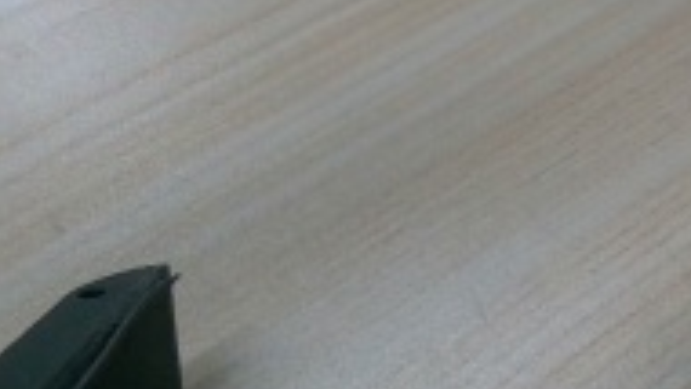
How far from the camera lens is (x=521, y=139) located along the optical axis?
131mm

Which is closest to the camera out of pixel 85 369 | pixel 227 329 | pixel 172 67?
pixel 85 369

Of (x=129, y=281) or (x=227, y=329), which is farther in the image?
(x=227, y=329)

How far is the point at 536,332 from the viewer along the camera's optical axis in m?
0.11

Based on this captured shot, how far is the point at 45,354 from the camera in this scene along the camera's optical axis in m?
0.07

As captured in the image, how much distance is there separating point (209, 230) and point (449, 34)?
5.7cm

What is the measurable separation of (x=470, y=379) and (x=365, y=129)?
47mm

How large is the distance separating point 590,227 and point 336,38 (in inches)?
2.26

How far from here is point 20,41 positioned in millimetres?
149

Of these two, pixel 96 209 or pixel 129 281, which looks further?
pixel 96 209

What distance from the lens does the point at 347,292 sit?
11.8 cm

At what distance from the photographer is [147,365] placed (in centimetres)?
8.3

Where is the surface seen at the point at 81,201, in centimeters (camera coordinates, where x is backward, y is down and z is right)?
(-13.0, 0.1, -4.2)

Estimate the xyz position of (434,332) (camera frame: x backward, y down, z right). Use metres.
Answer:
(-0.114, 0.020, 0.013)

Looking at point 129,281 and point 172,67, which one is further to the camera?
point 172,67

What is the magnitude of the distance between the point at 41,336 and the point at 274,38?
8.3cm

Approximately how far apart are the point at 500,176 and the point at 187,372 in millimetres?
57

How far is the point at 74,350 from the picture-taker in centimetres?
7.3

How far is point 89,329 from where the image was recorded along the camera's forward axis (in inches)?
3.04

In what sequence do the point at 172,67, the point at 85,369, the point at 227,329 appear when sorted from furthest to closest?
the point at 172,67 → the point at 227,329 → the point at 85,369

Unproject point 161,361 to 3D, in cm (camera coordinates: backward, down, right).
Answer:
(-8.6, 1.8, -2.0)

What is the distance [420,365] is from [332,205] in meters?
0.03

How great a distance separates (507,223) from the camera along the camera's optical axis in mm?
123
